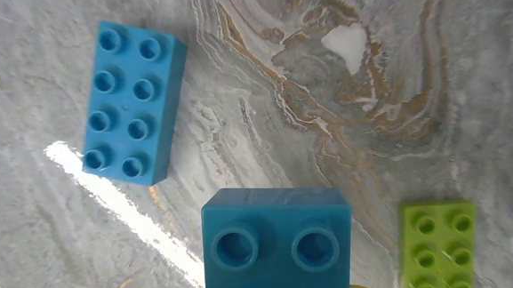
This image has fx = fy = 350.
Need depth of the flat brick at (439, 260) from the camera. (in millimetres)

160 mm

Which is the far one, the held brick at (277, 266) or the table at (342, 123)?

The table

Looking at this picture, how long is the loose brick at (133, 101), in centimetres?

6 cm

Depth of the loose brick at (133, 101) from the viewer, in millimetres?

143 mm

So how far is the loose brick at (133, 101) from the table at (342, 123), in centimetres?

9 cm

